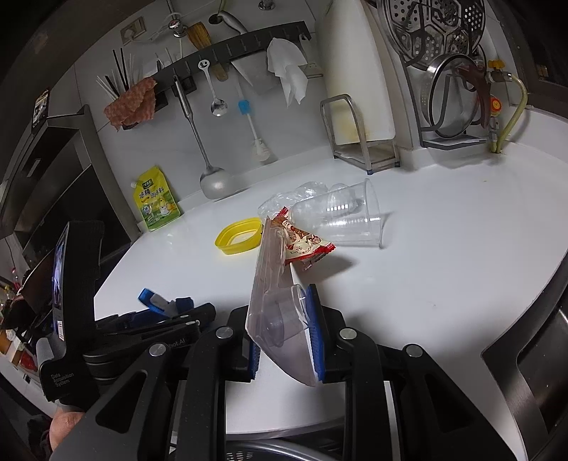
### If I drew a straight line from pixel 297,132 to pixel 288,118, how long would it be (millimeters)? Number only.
48

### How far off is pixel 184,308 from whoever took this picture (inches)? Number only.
7.9

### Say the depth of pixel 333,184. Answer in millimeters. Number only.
420

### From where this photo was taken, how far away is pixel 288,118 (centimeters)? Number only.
53.3

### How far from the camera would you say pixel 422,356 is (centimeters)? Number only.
6.1

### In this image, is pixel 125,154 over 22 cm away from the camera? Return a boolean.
true

